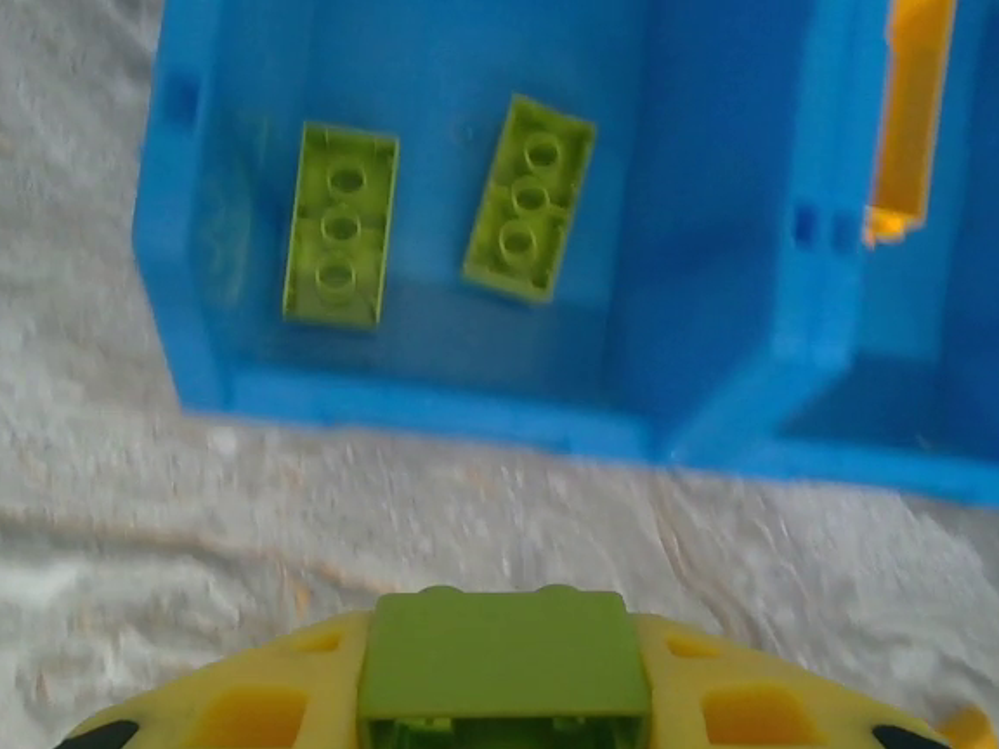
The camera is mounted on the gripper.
[request] Scanning the picture right to left like Arabic text, which would you reach first, the small green brick at <505, 703> or the lime green brick at <347, 165>?
[reply] the small green brick
[request] Suppose a depth sensor's output is colored so far things are bright and near things are dark. Which of the small green brick at <505, 703> or the lime green brick at <347, 165> shows up darker?
[reply] the small green brick
[request] If you reflected this image in a mirror held along its side edge, would the reflection show the lime green brick at <347, 165> to the right or left of the small green brick at <505, 703>?
[reply] right
[request] Comparing closeness to the camera, which of these claims is a mistake: the lime green brick at <347, 165> is nearer or the small green brick at <505, 703> is nearer?
[reply] the lime green brick is nearer
[request] Sorting the small green brick at <505, 703> and the lime green brick at <347, 165> by pixel row counted from the top, smallest first, which ends up first in the list: the lime green brick at <347, 165> or the small green brick at <505, 703>?
[reply] the lime green brick
